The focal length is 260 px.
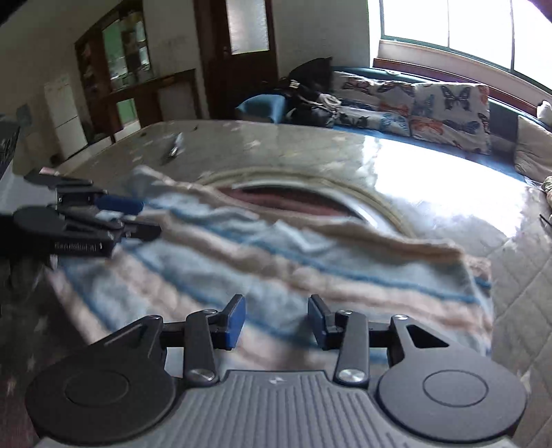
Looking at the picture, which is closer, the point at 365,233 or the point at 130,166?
the point at 365,233

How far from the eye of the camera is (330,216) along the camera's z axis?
0.855ft

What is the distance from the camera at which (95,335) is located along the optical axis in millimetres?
155

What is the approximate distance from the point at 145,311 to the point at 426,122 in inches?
67.74

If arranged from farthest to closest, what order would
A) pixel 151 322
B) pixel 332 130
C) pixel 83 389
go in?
pixel 332 130 > pixel 151 322 > pixel 83 389

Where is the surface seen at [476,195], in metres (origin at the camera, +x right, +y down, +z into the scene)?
(0.278, -0.060, 0.271)

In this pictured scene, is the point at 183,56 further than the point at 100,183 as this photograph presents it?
Yes

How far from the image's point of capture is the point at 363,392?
0.051 m

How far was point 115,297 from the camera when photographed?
0.185m

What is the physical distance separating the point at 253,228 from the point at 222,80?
269.8 cm

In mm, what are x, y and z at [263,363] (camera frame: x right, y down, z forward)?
(-7, 73, 138)

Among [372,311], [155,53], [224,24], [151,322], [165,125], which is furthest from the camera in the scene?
[155,53]

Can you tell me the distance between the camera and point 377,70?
1.433 metres

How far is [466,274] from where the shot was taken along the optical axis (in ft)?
0.505

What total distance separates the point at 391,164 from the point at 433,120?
1.400 meters

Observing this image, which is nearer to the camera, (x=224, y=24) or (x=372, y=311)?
(x=372, y=311)

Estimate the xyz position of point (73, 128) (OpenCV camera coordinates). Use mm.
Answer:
(-3252, -1786, 2874)

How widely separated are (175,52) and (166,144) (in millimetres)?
2541

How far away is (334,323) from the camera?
0.097m

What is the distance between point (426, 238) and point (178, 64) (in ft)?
9.662

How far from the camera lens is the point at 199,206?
10.68 inches

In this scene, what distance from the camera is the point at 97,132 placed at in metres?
3.570

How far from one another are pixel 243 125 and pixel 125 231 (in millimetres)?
403
